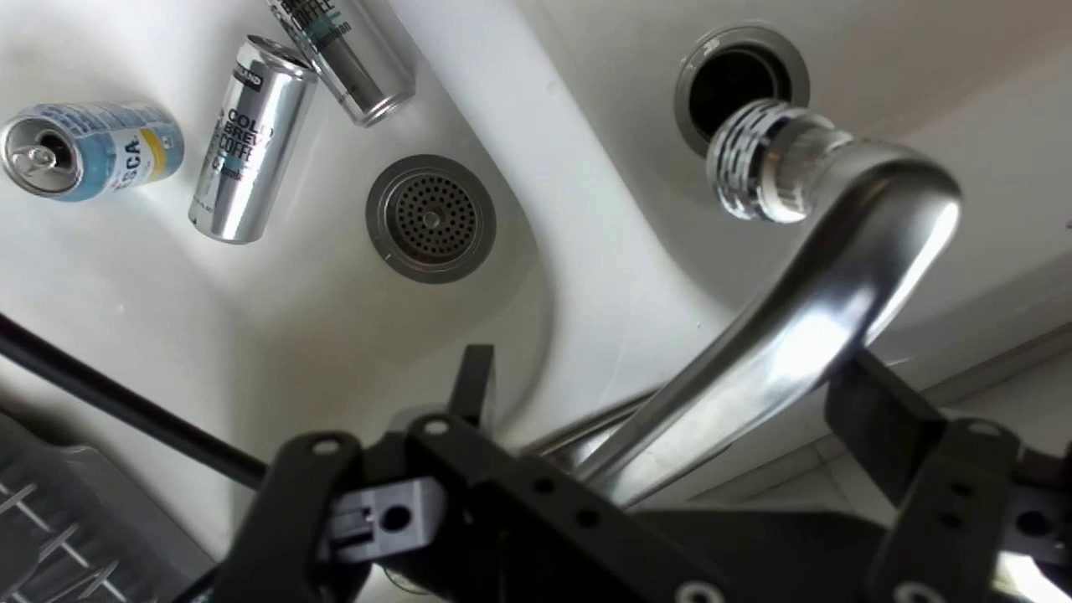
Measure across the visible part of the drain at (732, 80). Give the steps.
Physical size: about 11.2 cm
Endpoints: (674, 109), (797, 50)
Apparent size = sqrt((797 - 674)^2 + (109 - 50)^2) = 136 px
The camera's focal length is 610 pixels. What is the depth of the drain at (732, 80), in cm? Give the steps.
Depth = focal length * physical size / apparent size = 610 * 11.2 / 136 = 50.2 cm
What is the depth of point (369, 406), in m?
0.577
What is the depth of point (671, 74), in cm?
53.6
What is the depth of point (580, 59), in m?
0.524
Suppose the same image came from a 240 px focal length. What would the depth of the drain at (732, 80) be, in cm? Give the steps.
Depth = focal length * physical size / apparent size = 240 * 11.2 / 136 = 19.8 cm
